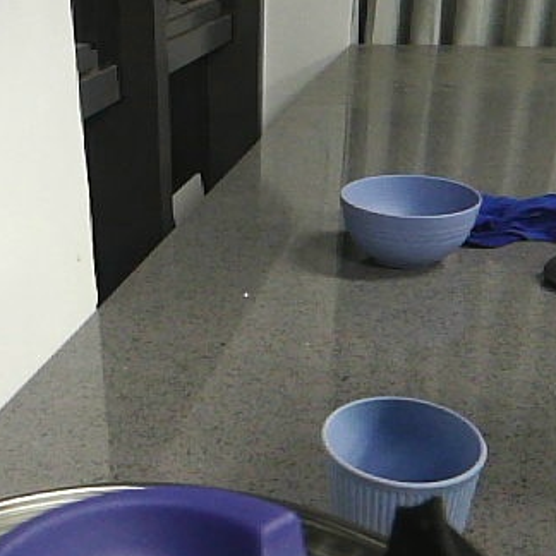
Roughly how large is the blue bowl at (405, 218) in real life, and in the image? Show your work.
True span: about 12.7 cm
Edges: (345, 222), (474, 222)
Apparent span = 474 - 345 = 129 px
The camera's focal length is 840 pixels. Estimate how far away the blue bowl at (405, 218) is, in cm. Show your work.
Depth = focal length * true span / apparent span = 840 * 12.7 / 129 = 82.7 cm
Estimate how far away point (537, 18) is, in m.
2.127
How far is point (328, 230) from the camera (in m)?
1.004
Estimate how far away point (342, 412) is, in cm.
47.5
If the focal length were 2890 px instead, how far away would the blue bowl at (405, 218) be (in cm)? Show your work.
Depth = focal length * true span / apparent span = 2890 * 12.7 / 129 = 284.5 cm
